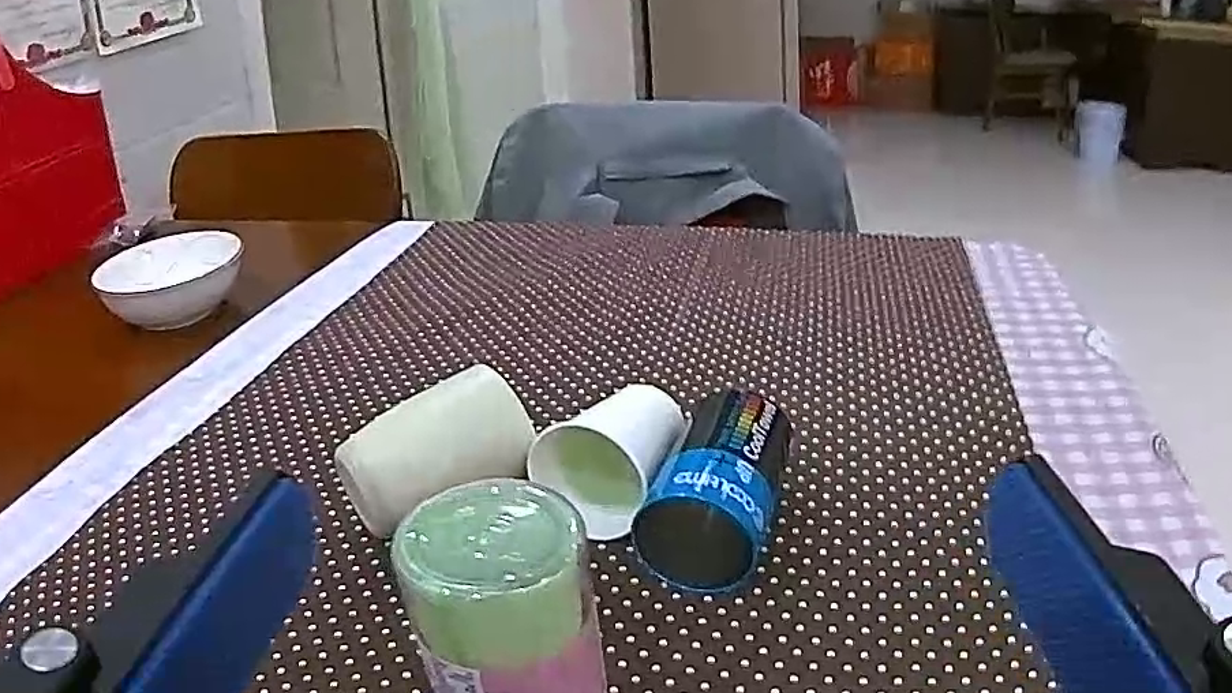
From the image, the width of the black-and-blue cup at pixel (711, 493) is estimated at 6.5cm.
The z-distance from the camera to the cream cup at pixel (435, 463) is 45.2cm.
Along the camera's viewing axis, the black-and-blue cup at pixel (711, 493) is 39.9cm out.
